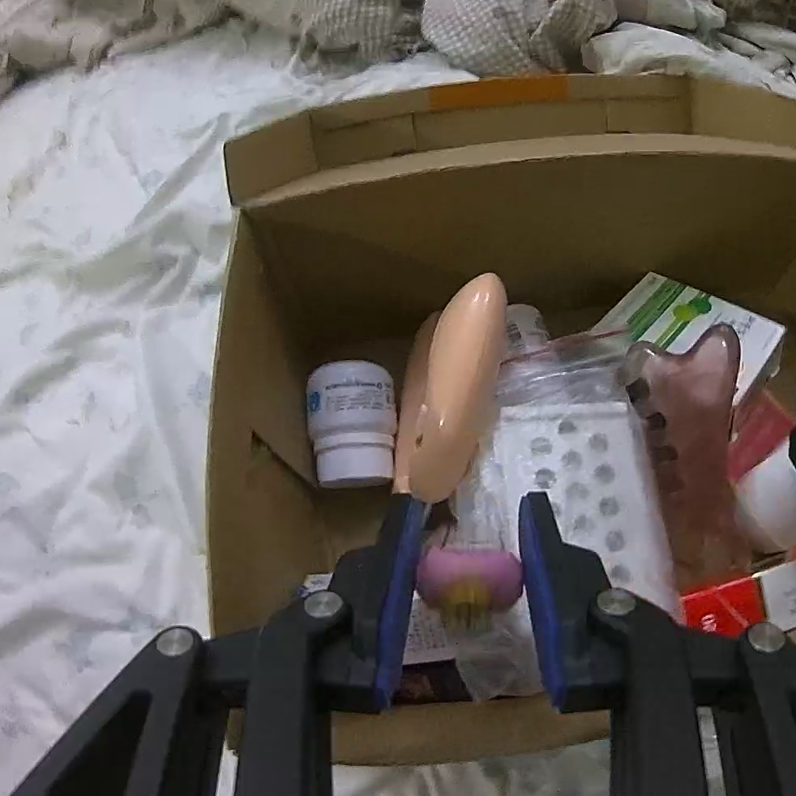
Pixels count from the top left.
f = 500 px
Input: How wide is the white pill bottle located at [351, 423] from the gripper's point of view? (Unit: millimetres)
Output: Around 37 millimetres, I'd say.
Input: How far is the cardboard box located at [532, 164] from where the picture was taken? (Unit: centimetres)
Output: Maybe 17.5 centimetres.
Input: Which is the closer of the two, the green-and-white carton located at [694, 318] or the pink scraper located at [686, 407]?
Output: Going with the pink scraper.
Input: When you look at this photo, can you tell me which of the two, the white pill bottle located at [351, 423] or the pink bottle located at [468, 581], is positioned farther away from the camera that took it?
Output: The white pill bottle is further away.
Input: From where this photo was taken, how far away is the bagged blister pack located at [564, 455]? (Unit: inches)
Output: The bagged blister pack located at [564, 455] sits about 6.9 inches away.
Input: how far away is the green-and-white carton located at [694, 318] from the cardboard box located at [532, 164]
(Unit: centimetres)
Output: About 10.3 centimetres apart.
